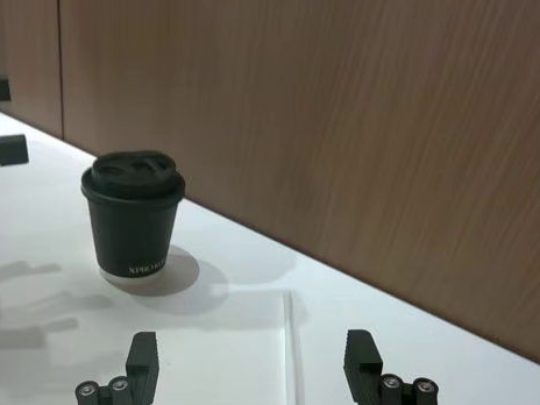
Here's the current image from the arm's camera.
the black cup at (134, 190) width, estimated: 71 mm
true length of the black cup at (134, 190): 112 mm
